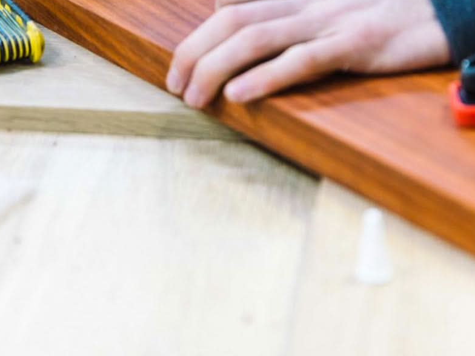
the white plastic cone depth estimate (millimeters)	962
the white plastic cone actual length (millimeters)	51
